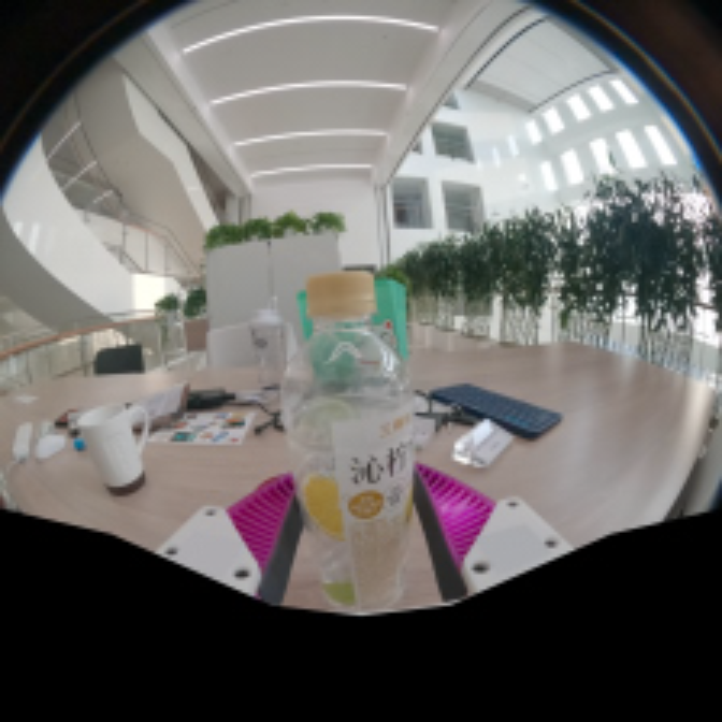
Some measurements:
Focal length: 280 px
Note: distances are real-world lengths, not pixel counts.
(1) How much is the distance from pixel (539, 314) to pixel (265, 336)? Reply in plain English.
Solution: ~2.84 metres
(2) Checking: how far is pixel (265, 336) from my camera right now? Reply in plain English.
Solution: Roughly 0.64 metres from the viewpoint.
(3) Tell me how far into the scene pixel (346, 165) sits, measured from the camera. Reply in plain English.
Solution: 7.18 metres from the camera.
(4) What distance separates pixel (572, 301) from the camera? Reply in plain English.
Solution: 1.94 metres, roughly.
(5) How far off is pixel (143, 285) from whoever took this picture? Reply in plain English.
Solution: Roughly 3.95 metres from the viewpoint.
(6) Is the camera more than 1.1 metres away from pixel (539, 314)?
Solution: yes
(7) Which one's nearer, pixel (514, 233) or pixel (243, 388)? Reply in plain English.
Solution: It looks like pixel (243, 388) is nearer.
